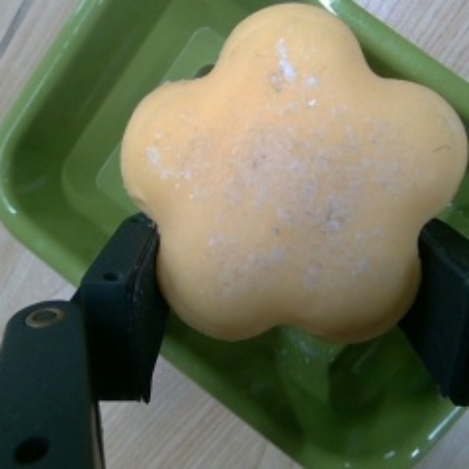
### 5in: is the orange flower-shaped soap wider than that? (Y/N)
N.

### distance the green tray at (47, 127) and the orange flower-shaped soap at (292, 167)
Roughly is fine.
3in.

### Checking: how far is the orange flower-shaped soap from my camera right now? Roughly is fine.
3in.

